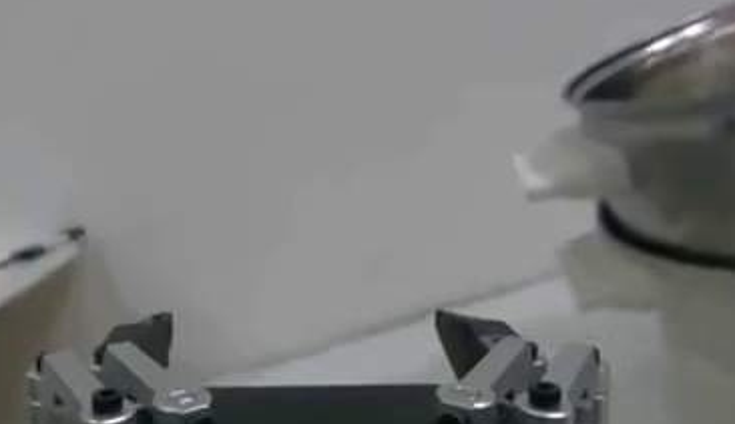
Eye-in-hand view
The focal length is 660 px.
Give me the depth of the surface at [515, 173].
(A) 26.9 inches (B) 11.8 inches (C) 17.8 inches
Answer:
A
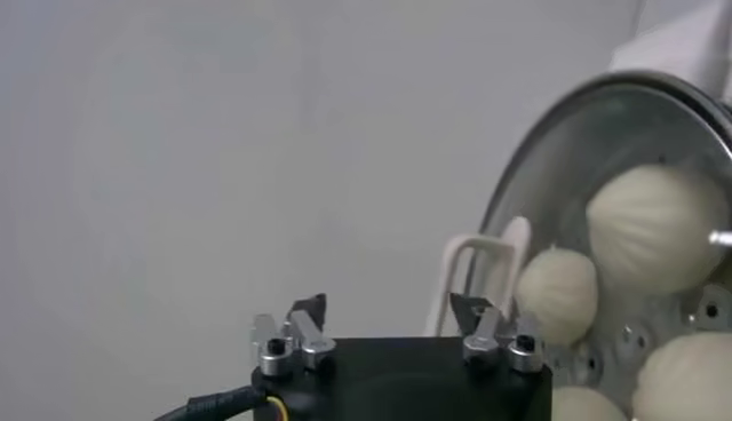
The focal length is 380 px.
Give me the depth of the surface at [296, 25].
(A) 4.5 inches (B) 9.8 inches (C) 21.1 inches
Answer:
C
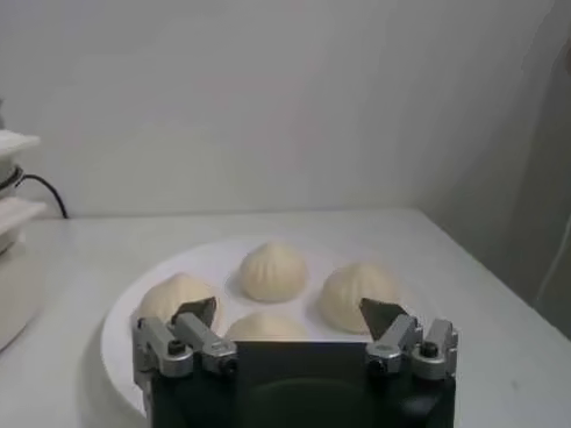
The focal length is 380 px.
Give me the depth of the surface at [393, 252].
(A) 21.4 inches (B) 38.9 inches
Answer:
A
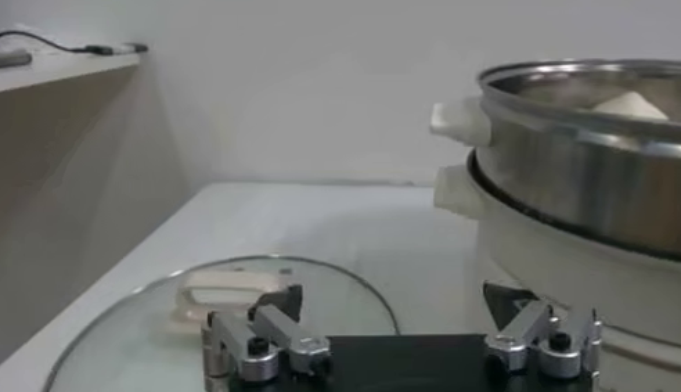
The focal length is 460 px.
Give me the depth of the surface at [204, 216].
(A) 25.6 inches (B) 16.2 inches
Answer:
A
